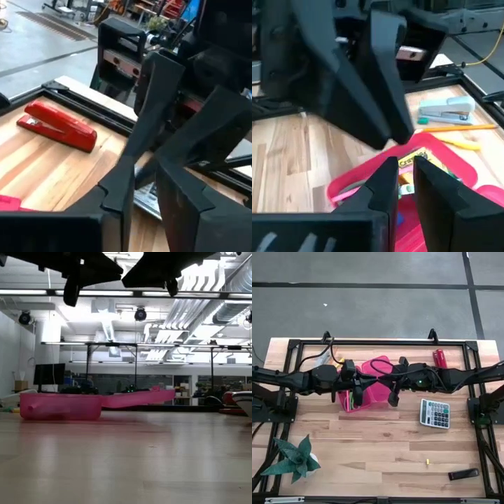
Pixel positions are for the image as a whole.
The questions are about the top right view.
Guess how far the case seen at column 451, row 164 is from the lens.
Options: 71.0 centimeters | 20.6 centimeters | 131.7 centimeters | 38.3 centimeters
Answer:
38.3 centimeters
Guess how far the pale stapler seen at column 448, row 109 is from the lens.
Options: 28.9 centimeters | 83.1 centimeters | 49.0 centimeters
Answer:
49.0 centimeters
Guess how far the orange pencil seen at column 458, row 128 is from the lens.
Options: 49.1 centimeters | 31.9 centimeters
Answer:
49.1 centimeters
